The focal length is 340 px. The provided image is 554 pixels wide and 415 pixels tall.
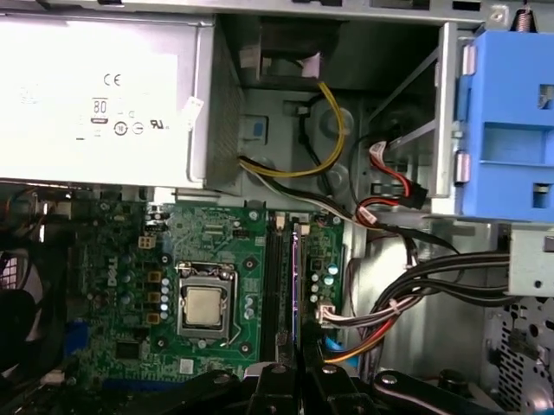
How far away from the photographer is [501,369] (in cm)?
30.8

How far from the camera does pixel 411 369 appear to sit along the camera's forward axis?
32.3 centimetres

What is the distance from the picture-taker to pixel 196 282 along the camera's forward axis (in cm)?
29.9

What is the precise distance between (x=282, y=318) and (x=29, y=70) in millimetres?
244

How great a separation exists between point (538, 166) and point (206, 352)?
10.89 inches

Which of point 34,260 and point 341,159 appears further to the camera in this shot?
point 341,159

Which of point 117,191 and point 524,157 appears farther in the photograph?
point 117,191

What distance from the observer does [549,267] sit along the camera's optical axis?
15.5 centimetres

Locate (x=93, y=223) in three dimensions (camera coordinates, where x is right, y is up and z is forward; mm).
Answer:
(-163, -10, 303)

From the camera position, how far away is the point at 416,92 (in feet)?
0.65

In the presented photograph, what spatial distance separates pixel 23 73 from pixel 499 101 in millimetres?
218

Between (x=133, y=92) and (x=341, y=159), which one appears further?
(x=341, y=159)

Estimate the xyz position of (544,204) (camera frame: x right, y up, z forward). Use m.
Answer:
(0.119, 0.003, 0.150)

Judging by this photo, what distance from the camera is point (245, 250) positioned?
0.30 metres

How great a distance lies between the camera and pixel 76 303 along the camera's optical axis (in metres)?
0.30

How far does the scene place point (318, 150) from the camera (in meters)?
0.31

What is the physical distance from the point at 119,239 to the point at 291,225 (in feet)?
0.51

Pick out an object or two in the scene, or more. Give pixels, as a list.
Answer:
- ram (294,285)
